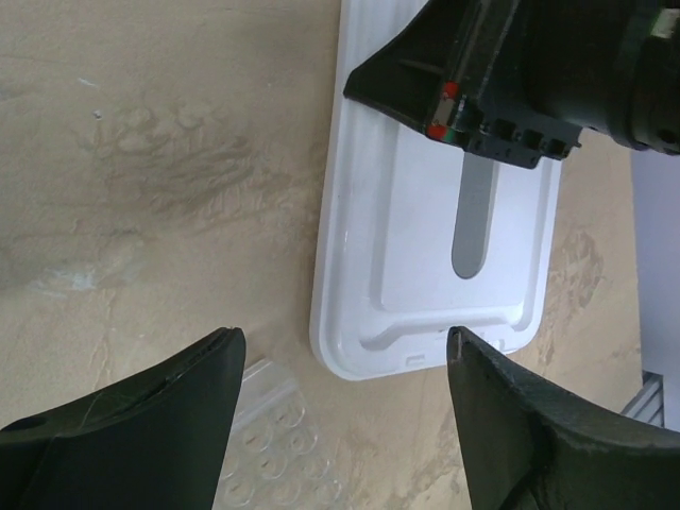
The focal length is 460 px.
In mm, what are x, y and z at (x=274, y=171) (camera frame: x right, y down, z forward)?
(-34, -44, 245)

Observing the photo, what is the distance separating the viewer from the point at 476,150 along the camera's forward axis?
169mm

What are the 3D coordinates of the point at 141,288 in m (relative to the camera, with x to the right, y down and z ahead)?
(-0.091, 0.016, 0.216)

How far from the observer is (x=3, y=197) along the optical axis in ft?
0.610

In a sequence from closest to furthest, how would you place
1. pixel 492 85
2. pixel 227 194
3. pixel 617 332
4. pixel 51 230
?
pixel 492 85
pixel 51 230
pixel 227 194
pixel 617 332

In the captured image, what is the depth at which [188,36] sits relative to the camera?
214 millimetres

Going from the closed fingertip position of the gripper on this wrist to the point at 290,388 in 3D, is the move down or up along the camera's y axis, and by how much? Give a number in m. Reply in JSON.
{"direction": "down", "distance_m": 0.049}

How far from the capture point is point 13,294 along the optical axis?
7.53 inches

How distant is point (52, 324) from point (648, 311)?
57.6 cm

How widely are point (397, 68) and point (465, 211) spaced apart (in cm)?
13.2

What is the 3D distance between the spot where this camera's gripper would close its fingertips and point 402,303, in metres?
0.147

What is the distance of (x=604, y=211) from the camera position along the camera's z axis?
0.431 m

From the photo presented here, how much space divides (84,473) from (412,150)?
0.245 m

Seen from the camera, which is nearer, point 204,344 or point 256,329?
point 204,344

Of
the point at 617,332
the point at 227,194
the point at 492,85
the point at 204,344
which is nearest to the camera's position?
the point at 204,344

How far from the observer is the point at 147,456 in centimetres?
8.4

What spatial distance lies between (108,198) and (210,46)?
85 millimetres

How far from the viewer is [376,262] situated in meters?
0.275

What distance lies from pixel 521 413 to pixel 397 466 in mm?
272

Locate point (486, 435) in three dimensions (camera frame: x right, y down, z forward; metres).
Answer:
(0.033, 0.041, 0.100)

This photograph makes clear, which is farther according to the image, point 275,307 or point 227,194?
point 275,307

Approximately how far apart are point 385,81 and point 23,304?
182 millimetres

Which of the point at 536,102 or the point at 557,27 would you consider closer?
the point at 557,27

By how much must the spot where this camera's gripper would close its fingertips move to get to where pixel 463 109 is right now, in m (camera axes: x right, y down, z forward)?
(0.041, -0.076, 0.007)

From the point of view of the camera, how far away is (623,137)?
138 mm

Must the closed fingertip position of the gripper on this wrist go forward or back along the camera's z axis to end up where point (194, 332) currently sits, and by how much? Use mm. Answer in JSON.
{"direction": "forward", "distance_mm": 84}

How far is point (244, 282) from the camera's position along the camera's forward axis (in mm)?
243
